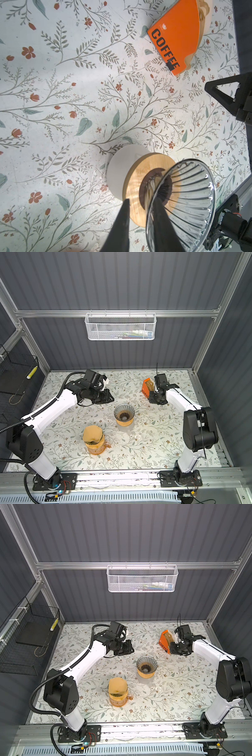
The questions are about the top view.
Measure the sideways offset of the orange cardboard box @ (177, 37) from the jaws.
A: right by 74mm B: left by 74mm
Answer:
A
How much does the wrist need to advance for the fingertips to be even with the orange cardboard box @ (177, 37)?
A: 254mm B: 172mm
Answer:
A
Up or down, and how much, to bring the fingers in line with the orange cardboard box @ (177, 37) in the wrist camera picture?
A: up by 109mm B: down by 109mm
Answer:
A
